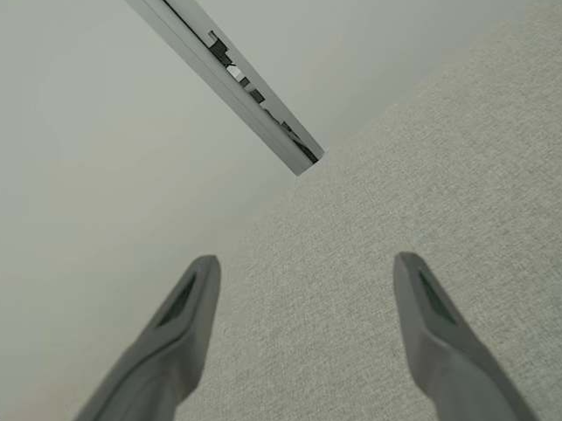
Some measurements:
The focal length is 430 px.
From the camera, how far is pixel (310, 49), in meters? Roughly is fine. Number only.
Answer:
0.57
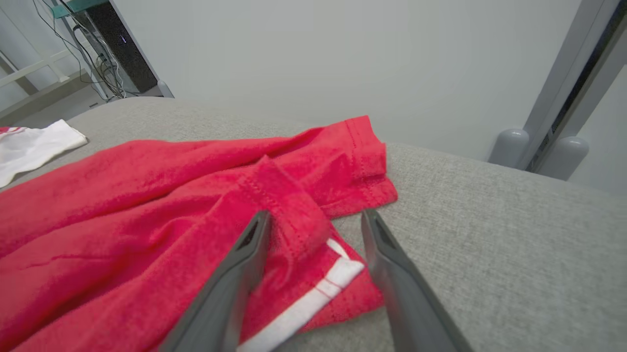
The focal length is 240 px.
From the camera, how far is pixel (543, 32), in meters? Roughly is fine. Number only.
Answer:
0.24
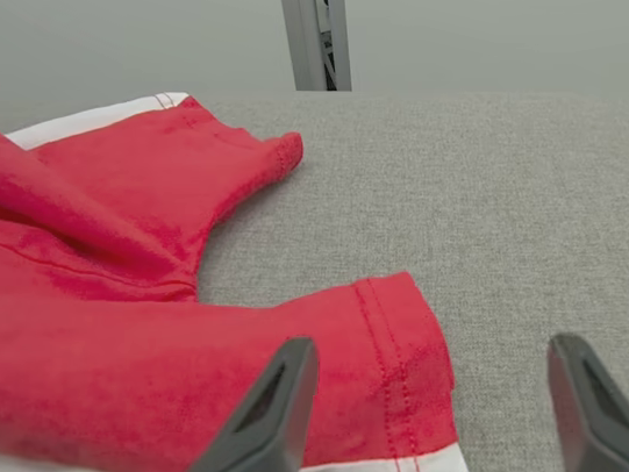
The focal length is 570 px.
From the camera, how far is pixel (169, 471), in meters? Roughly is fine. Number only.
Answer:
0.14
